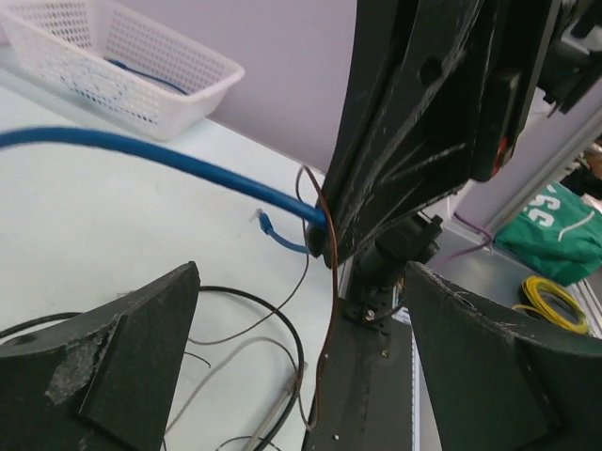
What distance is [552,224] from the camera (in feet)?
2.541

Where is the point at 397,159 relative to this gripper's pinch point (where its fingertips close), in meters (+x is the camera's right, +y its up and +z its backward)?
(0.041, 0.046, -0.004)

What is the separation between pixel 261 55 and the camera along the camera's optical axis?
2.382ft

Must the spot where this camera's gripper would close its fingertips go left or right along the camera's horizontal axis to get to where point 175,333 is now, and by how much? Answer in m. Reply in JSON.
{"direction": "left", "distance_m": 0.041}

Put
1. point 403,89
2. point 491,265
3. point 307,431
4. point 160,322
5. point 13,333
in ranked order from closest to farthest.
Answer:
point 160,322 → point 403,89 → point 13,333 → point 307,431 → point 491,265

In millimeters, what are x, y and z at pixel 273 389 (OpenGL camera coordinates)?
(-33, -171, -389)

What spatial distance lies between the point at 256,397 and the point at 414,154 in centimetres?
31.4

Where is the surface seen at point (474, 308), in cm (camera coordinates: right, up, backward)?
(4.4, -2.1, -9.4)

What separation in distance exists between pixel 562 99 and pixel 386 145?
394 mm

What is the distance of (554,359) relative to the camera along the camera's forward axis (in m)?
0.060

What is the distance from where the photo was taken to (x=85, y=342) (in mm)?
73

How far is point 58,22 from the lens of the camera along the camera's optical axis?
0.659 metres

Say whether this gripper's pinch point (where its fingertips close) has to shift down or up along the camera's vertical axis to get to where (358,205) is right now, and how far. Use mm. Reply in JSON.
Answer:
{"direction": "up", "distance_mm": 27}

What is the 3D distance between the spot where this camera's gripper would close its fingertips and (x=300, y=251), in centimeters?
40.7

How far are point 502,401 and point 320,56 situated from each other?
726 mm

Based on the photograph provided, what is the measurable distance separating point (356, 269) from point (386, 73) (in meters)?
0.436

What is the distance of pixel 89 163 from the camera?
20.56 inches

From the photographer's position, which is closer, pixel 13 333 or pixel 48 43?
pixel 13 333

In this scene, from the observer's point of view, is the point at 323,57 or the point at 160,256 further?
the point at 323,57

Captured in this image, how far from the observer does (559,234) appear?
0.766 m

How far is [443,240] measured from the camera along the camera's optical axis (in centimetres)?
74.0

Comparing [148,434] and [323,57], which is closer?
[148,434]

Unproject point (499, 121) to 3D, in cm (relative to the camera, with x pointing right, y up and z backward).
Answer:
(8.0, 4.4, -14.9)

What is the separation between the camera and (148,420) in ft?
0.331

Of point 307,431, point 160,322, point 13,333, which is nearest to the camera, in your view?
point 160,322

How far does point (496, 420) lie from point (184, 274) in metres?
0.102

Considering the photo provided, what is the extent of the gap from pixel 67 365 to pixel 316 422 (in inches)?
14.32
